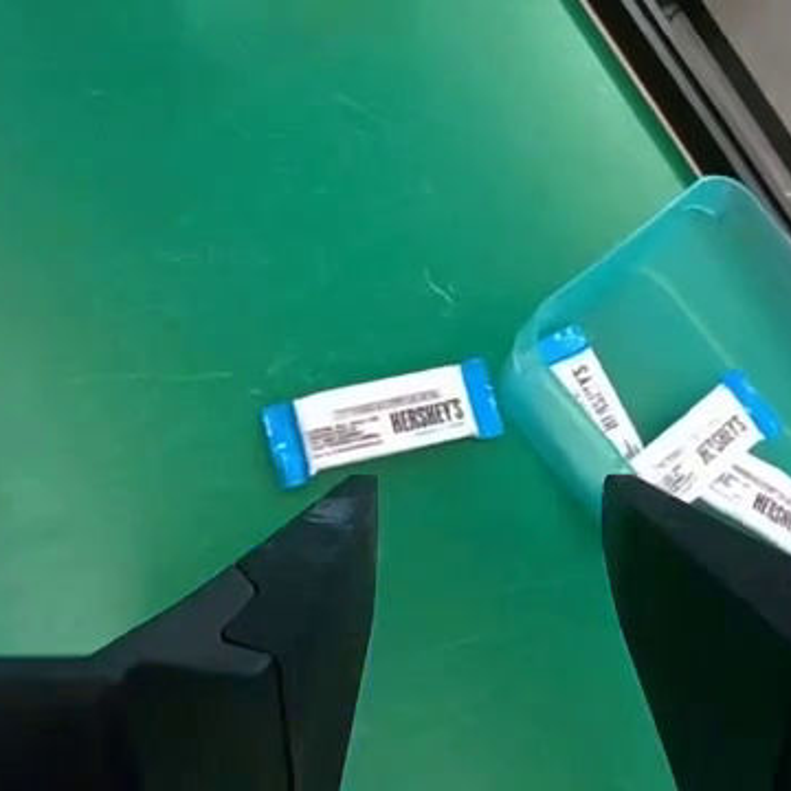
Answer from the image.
<question>i need the depth for the teal bucket @ (774, 396)
(in millimeters)</question>
<answer>338 mm</answer>
<question>Compute the real length of the white-and-blue packet @ (383, 420). (in millimeters)</question>
<answer>92 mm</answer>
<question>Tell me how wide the white-and-blue packet @ (383, 420) is. (in millimeters)</question>
<answer>30 mm</answer>
<question>Kindly provide the distance between the teal bucket @ (774, 396) and the white-and-blue packet @ (383, 420). (in millimeters)</question>
<answer>188 mm</answer>
<question>distance from camera to the white-and-blue packet @ (383, 420) (millimeters)?</question>
<answer>284 mm</answer>
